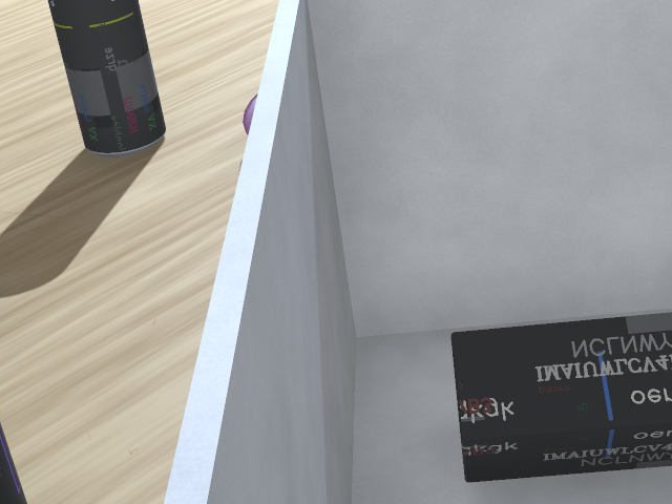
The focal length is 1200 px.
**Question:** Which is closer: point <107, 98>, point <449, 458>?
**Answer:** Point <449, 458>.

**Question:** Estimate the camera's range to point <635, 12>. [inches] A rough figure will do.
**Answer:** Approximately 18 inches.

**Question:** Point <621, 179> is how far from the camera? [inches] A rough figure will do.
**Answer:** Approximately 20 inches.

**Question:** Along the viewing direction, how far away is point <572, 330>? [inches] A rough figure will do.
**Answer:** Approximately 17 inches.

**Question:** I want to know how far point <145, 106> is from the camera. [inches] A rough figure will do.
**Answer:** Approximately 30 inches.

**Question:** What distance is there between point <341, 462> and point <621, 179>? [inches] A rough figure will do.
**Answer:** Approximately 7 inches.

